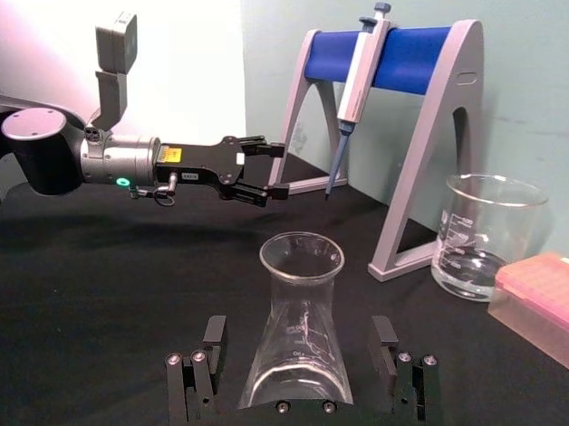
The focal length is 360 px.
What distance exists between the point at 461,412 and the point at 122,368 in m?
0.272

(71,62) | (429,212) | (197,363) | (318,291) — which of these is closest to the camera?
(197,363)

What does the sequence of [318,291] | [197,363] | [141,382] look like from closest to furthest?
[197,363] < [318,291] < [141,382]

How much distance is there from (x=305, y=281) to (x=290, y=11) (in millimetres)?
764

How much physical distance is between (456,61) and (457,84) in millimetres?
22

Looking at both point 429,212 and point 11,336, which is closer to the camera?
point 11,336

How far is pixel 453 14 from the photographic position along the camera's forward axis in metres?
0.440

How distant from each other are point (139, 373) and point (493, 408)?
0.919 feet

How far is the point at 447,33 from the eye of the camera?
0.354 m

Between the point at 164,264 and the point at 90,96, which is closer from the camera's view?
the point at 164,264

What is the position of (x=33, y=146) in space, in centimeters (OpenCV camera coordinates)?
(-25.0, -6.6, 35.0)

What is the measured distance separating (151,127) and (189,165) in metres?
0.735

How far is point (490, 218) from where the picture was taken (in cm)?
34.2

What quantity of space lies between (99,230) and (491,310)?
20.20 inches

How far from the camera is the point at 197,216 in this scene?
1.845ft

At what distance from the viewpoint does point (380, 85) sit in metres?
0.428

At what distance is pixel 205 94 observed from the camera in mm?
1052

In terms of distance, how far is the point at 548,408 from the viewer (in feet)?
0.887

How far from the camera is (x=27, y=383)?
283mm

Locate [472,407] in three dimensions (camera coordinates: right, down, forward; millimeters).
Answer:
(143, 149, 270)

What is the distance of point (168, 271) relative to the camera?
425mm

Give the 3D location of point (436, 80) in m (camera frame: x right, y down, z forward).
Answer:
(0.150, -0.131, 0.352)

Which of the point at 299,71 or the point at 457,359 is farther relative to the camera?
the point at 299,71
